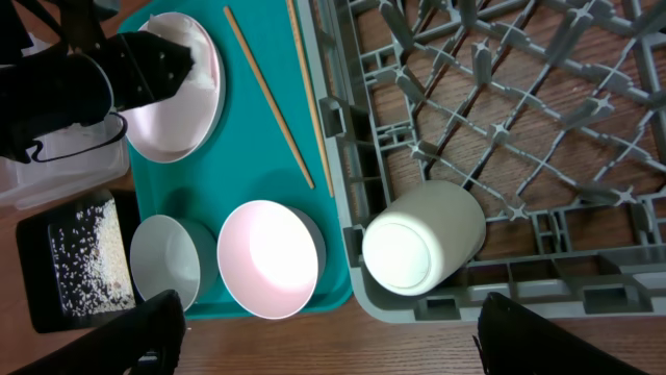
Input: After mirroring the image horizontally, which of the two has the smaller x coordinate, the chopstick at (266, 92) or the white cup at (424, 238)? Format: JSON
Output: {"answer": "the white cup"}
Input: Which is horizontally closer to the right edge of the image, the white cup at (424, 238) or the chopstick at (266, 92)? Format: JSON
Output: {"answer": "the white cup"}
